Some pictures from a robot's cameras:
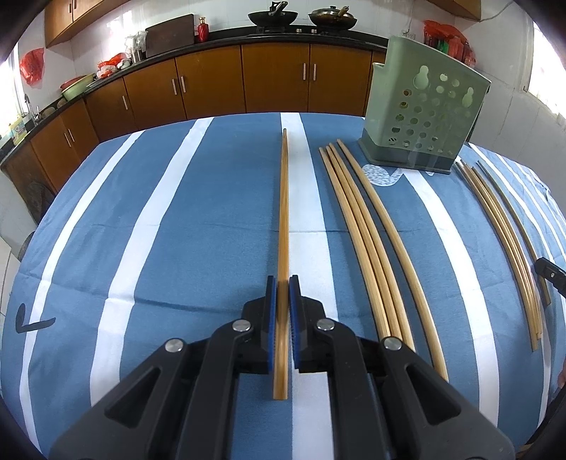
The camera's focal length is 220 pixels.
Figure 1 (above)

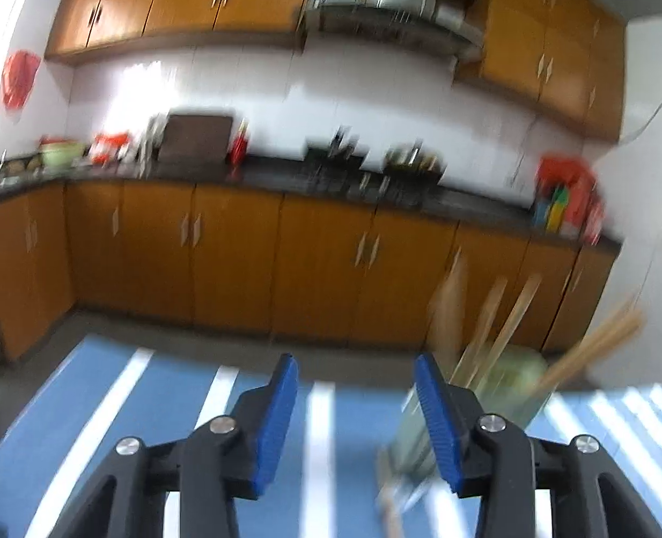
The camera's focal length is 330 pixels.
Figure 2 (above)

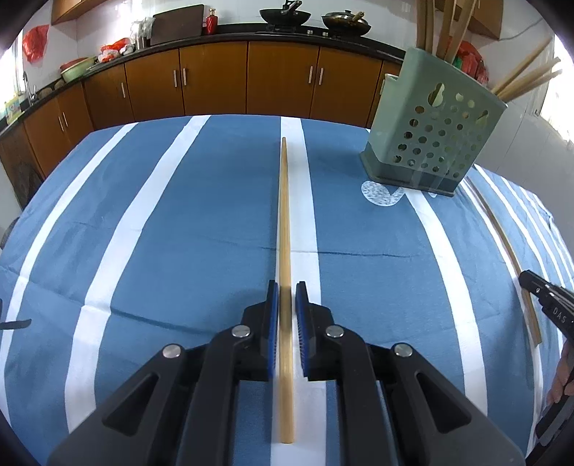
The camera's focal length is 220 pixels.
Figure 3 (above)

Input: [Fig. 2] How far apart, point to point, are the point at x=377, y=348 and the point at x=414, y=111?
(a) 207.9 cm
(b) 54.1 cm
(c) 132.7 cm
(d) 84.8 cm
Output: c
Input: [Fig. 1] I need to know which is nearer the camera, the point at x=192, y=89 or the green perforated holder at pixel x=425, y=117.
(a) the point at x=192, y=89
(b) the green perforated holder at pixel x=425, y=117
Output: b
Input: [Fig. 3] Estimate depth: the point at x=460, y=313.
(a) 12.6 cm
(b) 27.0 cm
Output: a
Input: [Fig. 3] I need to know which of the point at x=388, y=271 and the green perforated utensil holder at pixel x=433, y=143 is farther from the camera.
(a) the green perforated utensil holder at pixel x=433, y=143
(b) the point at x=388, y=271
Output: a
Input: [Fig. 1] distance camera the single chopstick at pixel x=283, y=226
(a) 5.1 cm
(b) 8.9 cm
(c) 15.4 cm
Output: c
